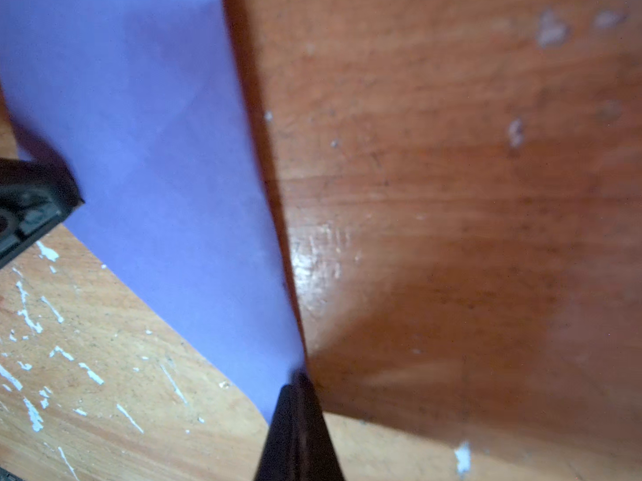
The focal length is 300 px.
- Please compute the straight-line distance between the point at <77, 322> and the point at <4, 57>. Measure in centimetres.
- Around 9.7 cm, point to point.
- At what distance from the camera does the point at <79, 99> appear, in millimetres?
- Around 75 mm.
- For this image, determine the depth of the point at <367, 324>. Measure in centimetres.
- Around 8.0 cm.
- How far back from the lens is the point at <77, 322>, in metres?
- I'd estimate 0.125 m.
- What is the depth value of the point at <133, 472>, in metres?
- Depth: 0.169 m.
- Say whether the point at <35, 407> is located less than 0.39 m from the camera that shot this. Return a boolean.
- True
